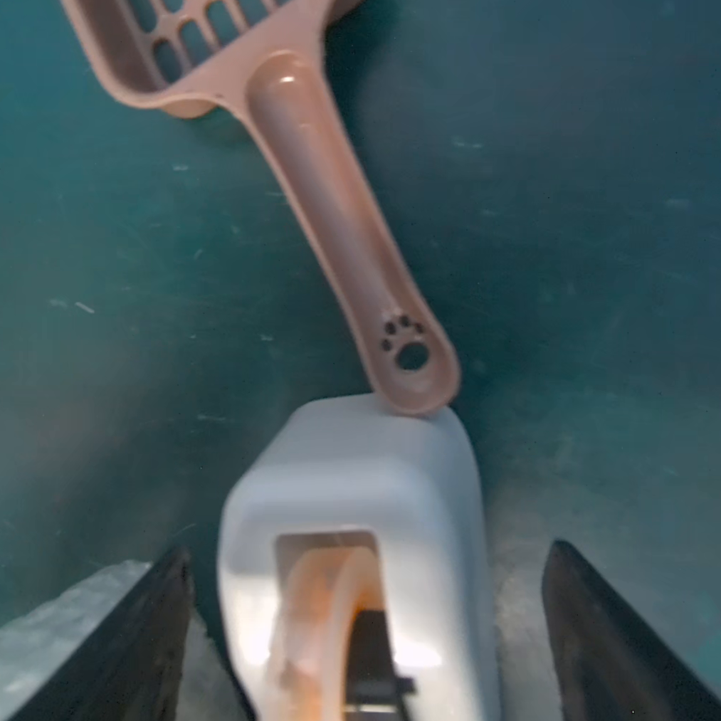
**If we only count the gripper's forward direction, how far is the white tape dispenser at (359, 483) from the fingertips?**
1 cm forward.

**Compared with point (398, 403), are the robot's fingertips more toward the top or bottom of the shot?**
Bottom.

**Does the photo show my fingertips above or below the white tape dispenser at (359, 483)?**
Below.

